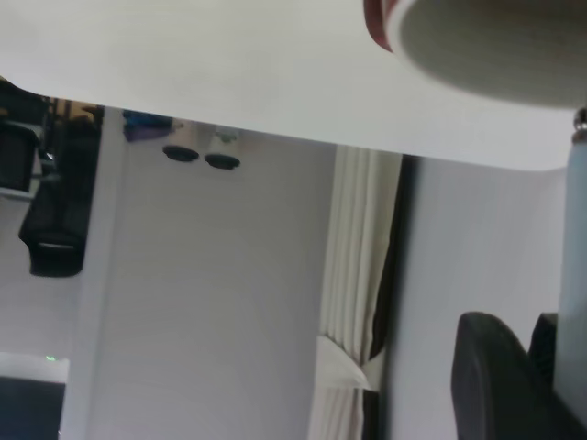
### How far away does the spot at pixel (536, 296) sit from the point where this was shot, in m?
roughly 0.63 m

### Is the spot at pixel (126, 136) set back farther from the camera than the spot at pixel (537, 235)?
yep

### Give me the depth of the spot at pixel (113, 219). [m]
roughly 1.35 m

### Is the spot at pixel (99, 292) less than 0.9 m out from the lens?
nope

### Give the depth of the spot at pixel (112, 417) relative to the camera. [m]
roughly 1.32 m

